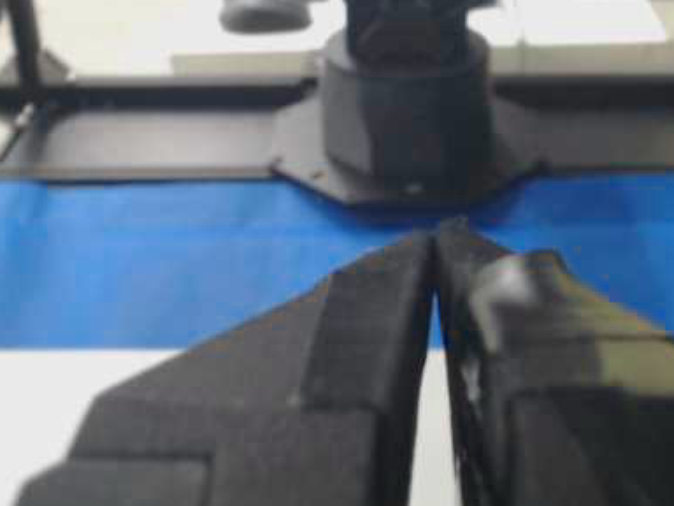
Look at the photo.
Prompt: Depth check: is the spot at (50, 95) in front of the spot at (566, 222) from the camera's point of view? (Y/N)
Response: N

Prompt: Let me check the distance from the spot at (50, 95) to the spot at (380, 93). In cm, please. Number only.
Response: 33.7

Prompt: Depth order question: does the spot at (615, 106) come after the spot at (380, 93) going away from the camera? (Y/N)
Response: Y

Prompt: Distance of the spot at (597, 62) relative to the spot at (566, 222), in cm? Number only.
Response: 44.6

Prompt: depth check: the spot at (67, 285) vs the spot at (172, 90), which is farther
Response: spot at (172, 90)

Prompt: how far away is the spot at (597, 62) from the camera in this shot
In cm, please. Number only.
Response: 115.5

Prompt: Give the 3D distance separating the spot at (172, 90) and the spot at (615, 106). In cm, please. Number only.
Response: 36.4

